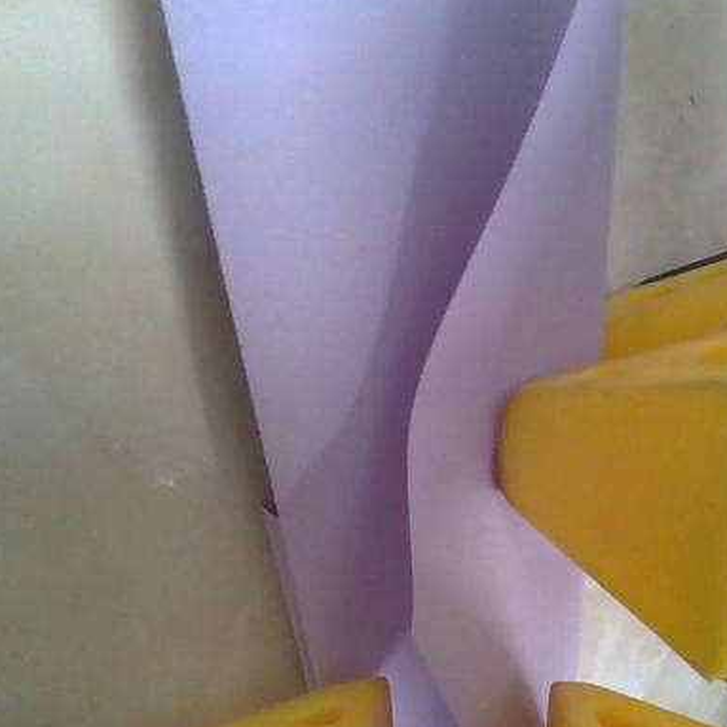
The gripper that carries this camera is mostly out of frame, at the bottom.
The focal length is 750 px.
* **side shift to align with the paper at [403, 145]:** Left 0.9 centimetres
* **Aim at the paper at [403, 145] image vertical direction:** Up
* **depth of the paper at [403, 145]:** 9.2 centimetres
